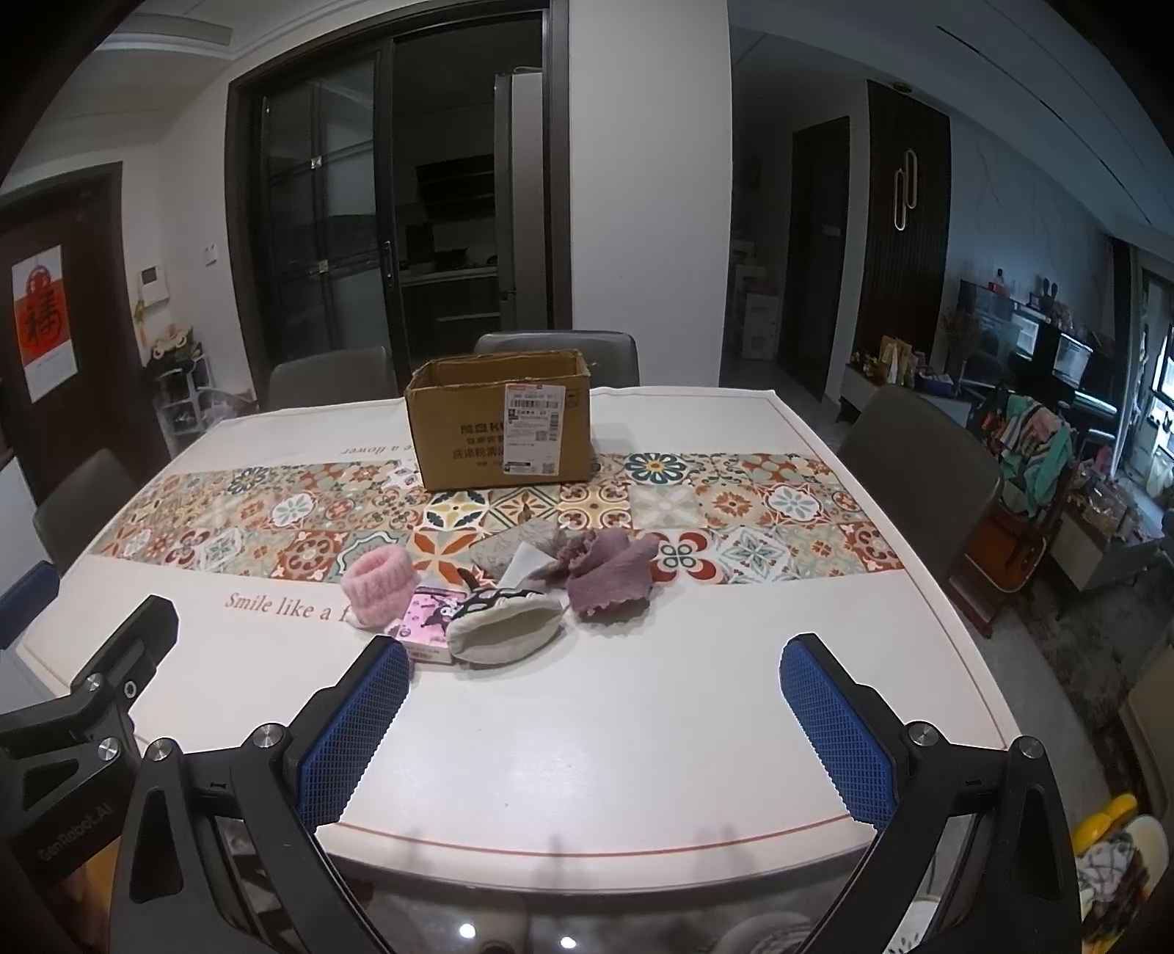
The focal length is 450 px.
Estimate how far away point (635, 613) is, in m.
0.424
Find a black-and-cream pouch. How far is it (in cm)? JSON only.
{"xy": [505, 624], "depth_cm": 36.5}
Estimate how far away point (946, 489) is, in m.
0.490
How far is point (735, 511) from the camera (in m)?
0.560
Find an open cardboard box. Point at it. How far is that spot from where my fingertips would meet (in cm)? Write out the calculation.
Where the fingertips would meet: pixel (597, 630), depth ~ 12.9 cm
Open cardboard box: pixel (501, 416), depth ~ 54.4 cm
Ahead = object depth - fingertip depth = 54.4 - 12.9 = 41.5 cm
Right of the fingertips ~ -11.4 cm
Down from the fingertips ~ -14.7 cm
Straight-line distance = sqrt(ahead**2 + right**2 + down**2) = sqrt(41.5**2 + (-11.4)**2 + (-14.7)**2) = 45.5 cm
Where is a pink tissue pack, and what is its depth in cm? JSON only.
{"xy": [431, 621], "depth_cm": 37.7}
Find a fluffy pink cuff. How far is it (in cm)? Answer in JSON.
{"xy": [376, 585], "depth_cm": 37.9}
